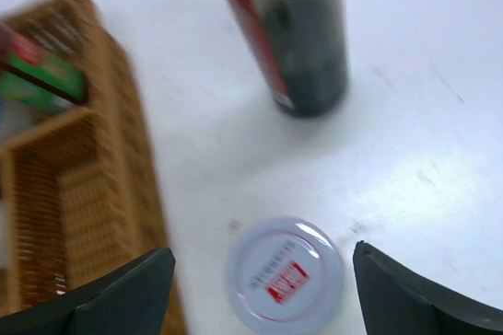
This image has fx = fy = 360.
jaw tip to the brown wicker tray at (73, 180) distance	10.3 inches.
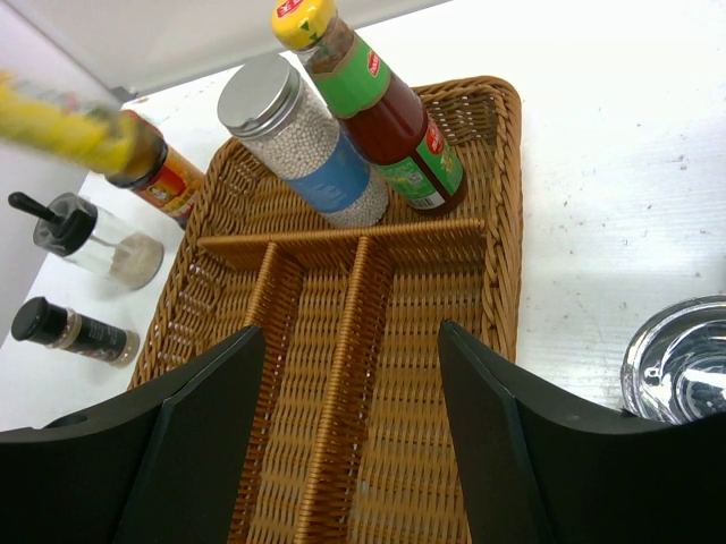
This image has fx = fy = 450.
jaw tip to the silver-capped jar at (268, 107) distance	6.8 inches.
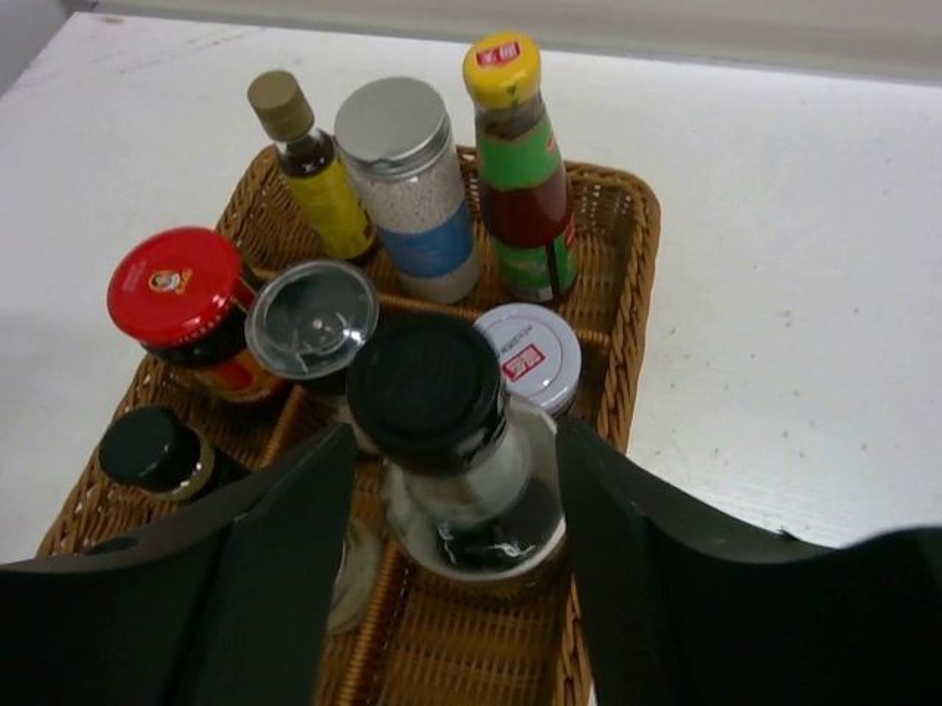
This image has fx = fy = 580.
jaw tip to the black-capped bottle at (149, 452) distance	7.7 inches.
